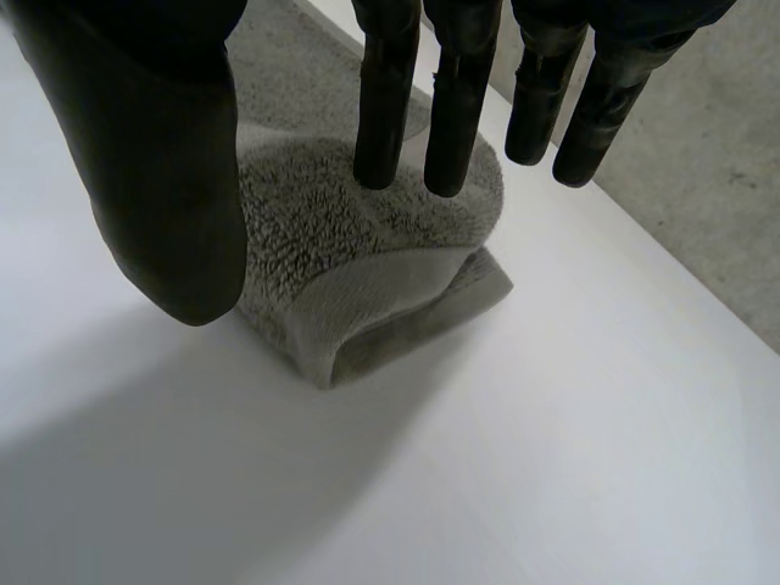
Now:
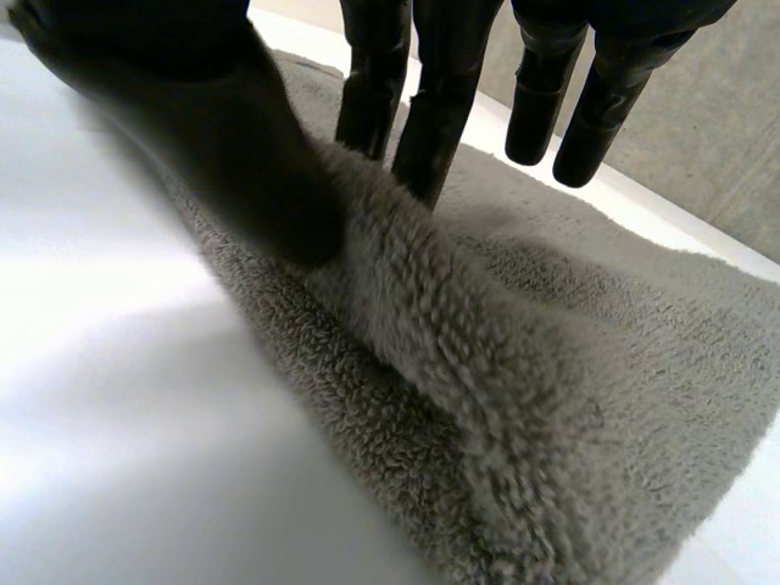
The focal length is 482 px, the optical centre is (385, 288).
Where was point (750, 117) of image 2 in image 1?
out of view
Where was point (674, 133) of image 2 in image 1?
out of view
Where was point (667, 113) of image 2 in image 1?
out of view
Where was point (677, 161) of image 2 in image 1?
out of view
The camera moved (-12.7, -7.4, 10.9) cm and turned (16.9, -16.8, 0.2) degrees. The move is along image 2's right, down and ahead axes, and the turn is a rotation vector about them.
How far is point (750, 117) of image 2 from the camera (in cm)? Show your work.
In image 1: out of view, so can't triangulate
Depth by eye: about 54.9 cm
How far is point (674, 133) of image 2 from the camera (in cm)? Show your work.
In image 1: out of view, so can't triangulate
Depth by eye: about 60.9 cm
